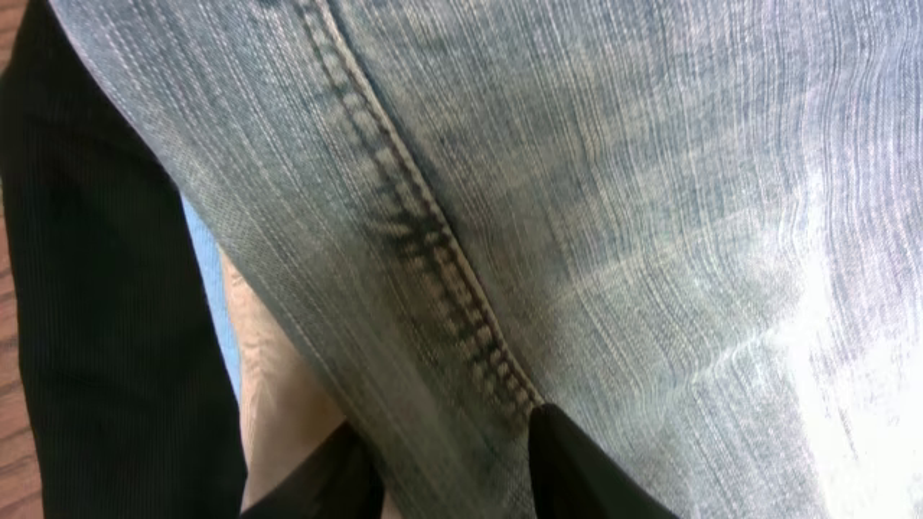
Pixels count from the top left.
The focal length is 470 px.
Pretend the robot grabs the black garment at column 130, row 397 and brings it to the denim at column 563, row 202. Does the gripper carry it left or right in the frame?
(a) right
(b) left
Answer: (a)
On the screen, to get to the denim at column 563, row 202, which vertical direction does the black garment at column 130, row 397 need to take?
(a) up
(b) down
Answer: (a)
Would the gripper's fingertips be past the black garment at column 130, row 397 after a 1cm push forward?
(a) Yes
(b) No
Answer: (b)
